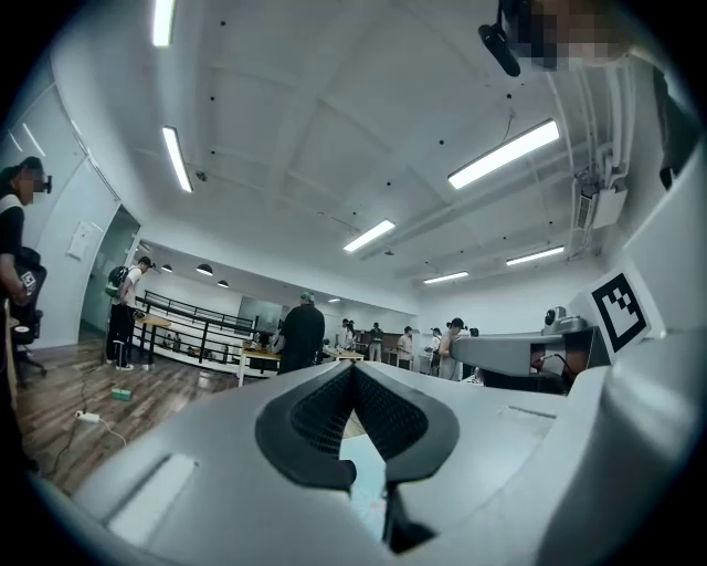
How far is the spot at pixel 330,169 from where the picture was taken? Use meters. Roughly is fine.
Measured from the camera, the spot at pixel 330,169 is 2.56 meters away.
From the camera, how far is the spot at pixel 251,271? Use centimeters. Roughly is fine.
Relative to the camera, the spot at pixel 251,271 sits at a depth of 341 centimeters.
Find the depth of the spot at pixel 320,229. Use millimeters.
The estimated depth of the spot at pixel 320,229 from the camera is 4110 millimeters.
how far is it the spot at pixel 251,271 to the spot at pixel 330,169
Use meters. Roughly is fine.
A string stretched from the spot at pixel 251,271 to the spot at pixel 330,169 would measure 2.69 meters.
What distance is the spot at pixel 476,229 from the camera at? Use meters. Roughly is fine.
The range from the camera to the spot at pixel 476,229 is 3.04 meters.
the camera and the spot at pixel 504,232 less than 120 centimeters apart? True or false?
False.
